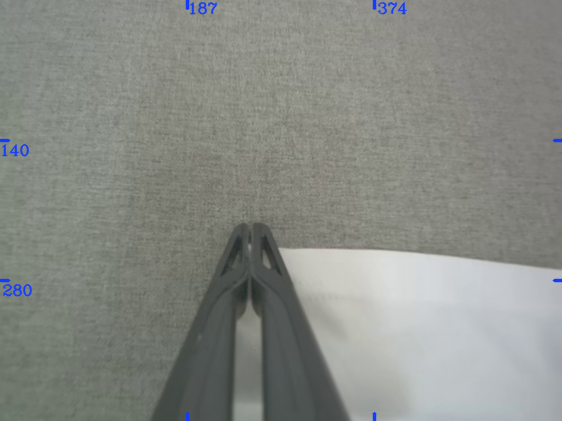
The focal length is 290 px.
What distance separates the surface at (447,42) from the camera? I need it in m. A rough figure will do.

0.12m.

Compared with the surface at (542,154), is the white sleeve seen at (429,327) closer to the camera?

Yes.

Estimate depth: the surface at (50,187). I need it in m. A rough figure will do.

0.09m.

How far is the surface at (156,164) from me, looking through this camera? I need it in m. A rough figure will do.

0.09m.

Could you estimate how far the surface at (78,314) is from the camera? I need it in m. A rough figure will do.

0.08m.

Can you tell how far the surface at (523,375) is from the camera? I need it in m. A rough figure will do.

0.10m.

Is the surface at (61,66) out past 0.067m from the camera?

Yes.

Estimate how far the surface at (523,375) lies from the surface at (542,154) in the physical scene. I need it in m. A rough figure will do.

0.08m.

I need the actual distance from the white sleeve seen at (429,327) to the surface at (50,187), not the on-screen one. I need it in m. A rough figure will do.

0.13m.

